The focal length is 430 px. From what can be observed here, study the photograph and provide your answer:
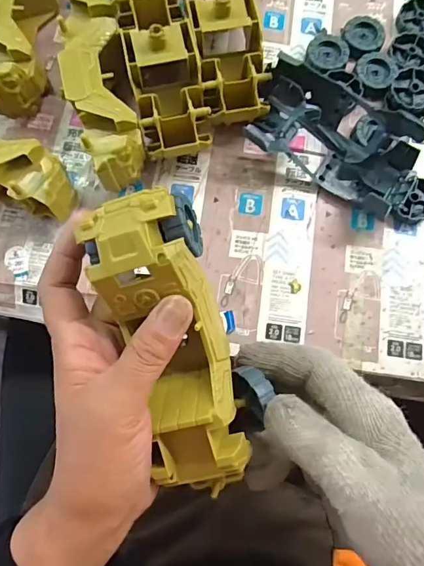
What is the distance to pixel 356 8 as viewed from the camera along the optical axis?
413mm

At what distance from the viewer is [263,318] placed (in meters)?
0.34

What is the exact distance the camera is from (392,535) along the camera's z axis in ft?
0.68

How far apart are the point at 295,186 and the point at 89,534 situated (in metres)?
0.29

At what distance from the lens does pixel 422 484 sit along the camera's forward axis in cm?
21.6

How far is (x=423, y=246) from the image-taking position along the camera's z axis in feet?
1.17

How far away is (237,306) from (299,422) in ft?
0.42

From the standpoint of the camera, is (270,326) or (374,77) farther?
(374,77)

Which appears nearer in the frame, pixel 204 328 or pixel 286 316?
pixel 204 328

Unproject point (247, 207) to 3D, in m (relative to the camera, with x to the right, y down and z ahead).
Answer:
(0.030, -0.064, 0.366)

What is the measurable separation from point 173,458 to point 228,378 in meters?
0.05

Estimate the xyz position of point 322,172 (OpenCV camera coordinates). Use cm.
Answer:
(9.5, -9.4, 36.5)

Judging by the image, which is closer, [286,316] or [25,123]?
[286,316]

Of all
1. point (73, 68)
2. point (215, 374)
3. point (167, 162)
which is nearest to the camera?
point (215, 374)

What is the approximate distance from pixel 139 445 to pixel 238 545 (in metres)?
0.19

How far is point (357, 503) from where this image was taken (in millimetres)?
212

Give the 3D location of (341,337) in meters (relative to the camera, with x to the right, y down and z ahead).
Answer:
(0.103, 0.043, 0.338)

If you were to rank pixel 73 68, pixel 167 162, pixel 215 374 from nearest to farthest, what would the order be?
pixel 215 374, pixel 73 68, pixel 167 162

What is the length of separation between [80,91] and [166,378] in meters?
0.23

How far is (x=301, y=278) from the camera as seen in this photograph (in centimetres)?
34.9

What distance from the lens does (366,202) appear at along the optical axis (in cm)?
36.1

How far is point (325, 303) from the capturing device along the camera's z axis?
1.130ft

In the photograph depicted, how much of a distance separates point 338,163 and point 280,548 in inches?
12.61
